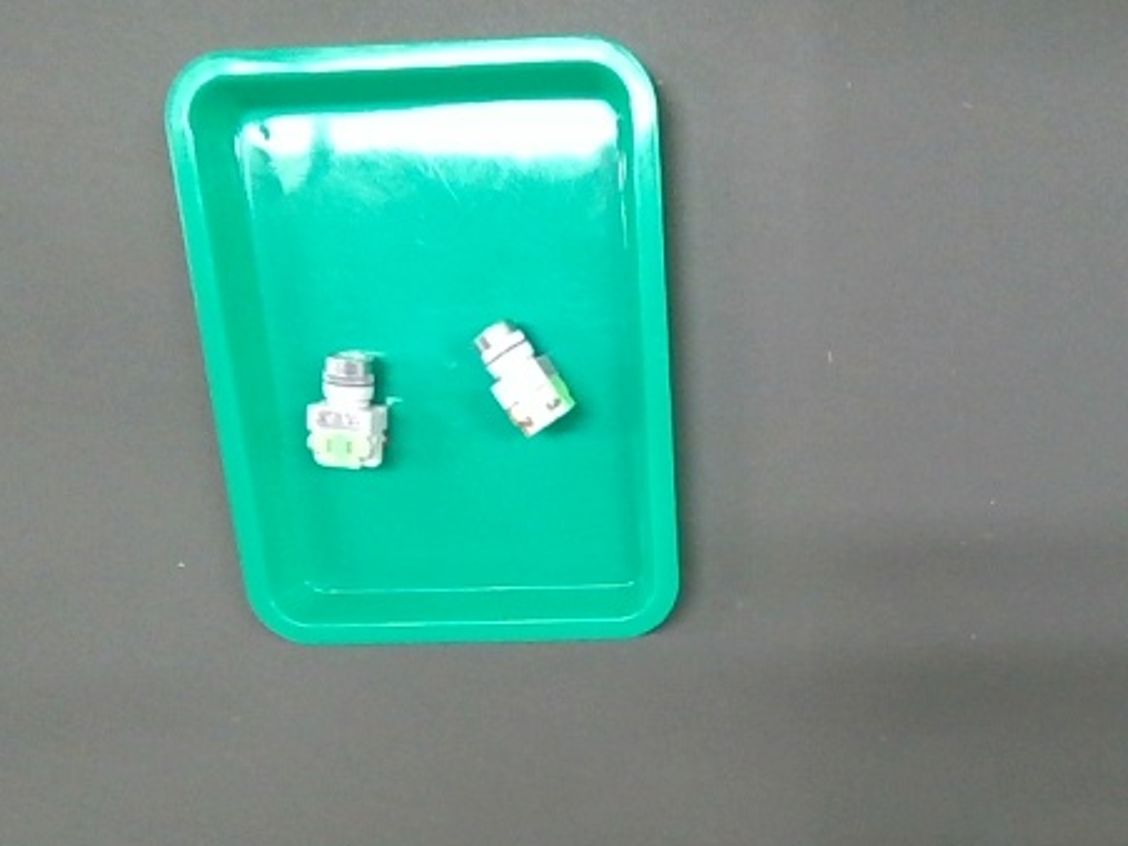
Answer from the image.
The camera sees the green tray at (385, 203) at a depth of 0.55 m.
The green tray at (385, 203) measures 0.26 m across.
